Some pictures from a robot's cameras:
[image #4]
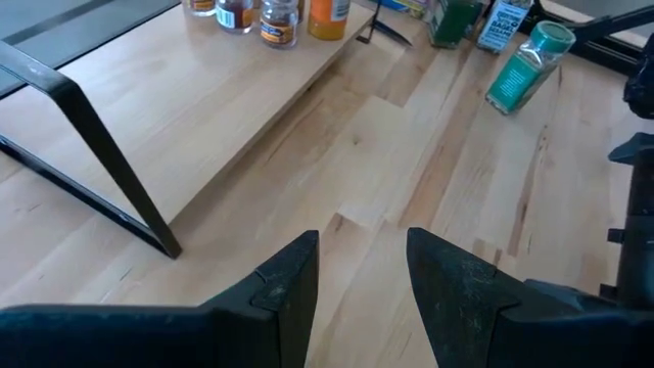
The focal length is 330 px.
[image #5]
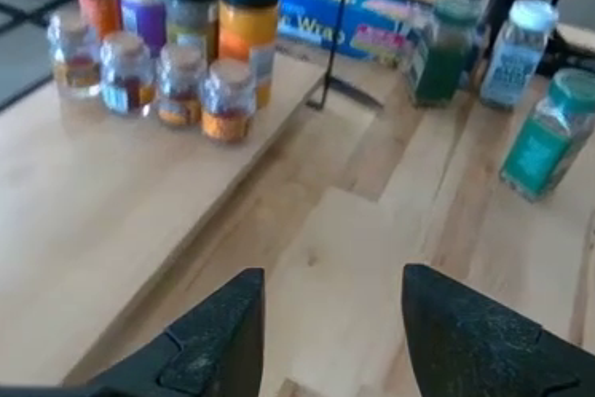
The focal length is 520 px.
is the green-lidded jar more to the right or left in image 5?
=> right
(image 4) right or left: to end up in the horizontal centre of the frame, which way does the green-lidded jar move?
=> left
